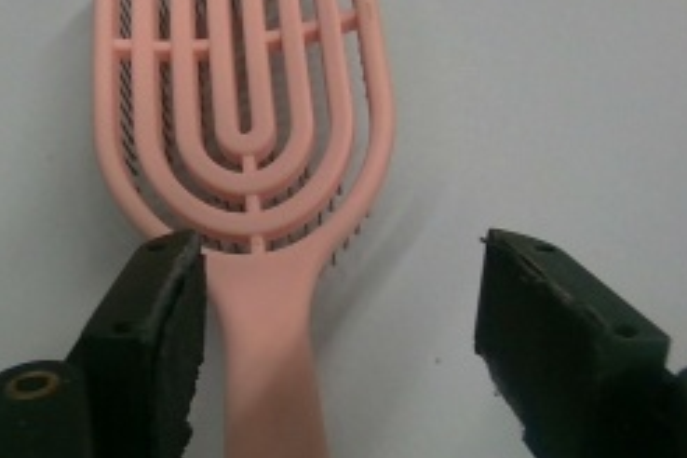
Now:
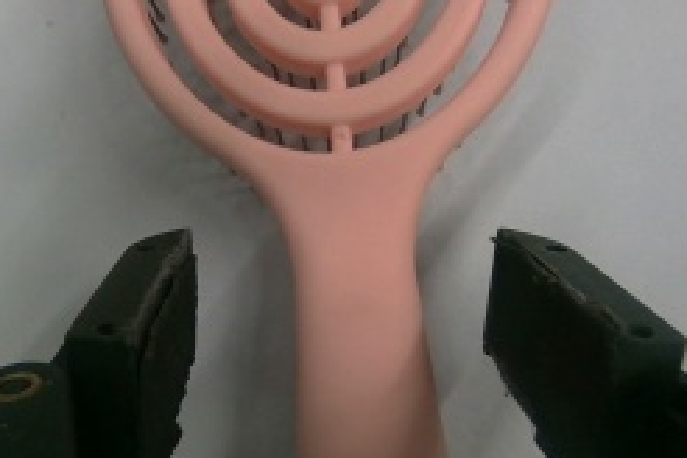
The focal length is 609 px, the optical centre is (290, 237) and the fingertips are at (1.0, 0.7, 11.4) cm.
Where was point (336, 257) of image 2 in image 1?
[252, 325]
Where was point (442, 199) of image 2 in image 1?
[339, 286]
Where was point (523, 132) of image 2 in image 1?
[397, 237]
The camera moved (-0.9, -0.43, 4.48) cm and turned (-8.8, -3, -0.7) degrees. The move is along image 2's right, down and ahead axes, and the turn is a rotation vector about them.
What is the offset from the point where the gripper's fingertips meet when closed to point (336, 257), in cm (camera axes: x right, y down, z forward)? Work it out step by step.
Same point in image 1: (252, 325)
Lens distortion: small
With the camera's turn undone = (252, 325) rotated by (8.8, 3, 0.7) degrees = (284, 230)
Parallax in x = 284 - 336 = -52 px
Pixels from centre = 284 - 290 = -6 px
Depth = (focal length × move right - pixels from centre × move ahead) / parallax = (609 × (-0.9) - (-6) × 4.48) / (-52) = (-548.1 - (-26.88)) / (-52) = -521.22 / (-52) = 10.0 cm
Right of the camera = (x - centre x) × depth / focal length = (336 - 290) × 10.0 / 609 = 0.8 cm
Down from the camera = (y - centre y) × depth / focal length = (257 - 237) × 10.0 / 609 = 0.3 cm
Offset = (right, down, depth) - fingertips = (0.8, 0.3, 10.0) - (1.0, 0.7, 11.4) = (-0.2, -0.4, -1.4) cm
If I closed now, would that point be between the fingertips? yes
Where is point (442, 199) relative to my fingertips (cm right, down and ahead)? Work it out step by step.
Same point in image 1: (339, 286)
Lens distortion: small
With the camera's turn undone = (339, 286) rotated by (8.8, 3, 0.7) degrees = (371, 193)
Parallax in x = 371 - 442 = -71 px
Pixels from centre = 371 - 290 = 81 px
Depth = (focal length × move right - pixels from centre × move ahead) / parallax = (609 × (-0.9) - 81 × 4.48) / (-71) = (-548.1 - 362.88) / (-71) = -910.98 / (-71) = 12.8 cm
Right of the camera = (x - centre x) × depth / focal length = (442 - 290) × 12.8 / 609 = 3.2 cm
Down from the camera = (y - centre y) × depth / focal length = (199 - 237) × 12.8 / 609 = -0.8 cm
Offset = (right, down, depth) - fingertips = (3.2, -0.8, 12.8) - (1.0, 0.7, 11.4) = (2.2, -1.5, 1.4) cm
If I closed now, would that point be between the fingertips? no
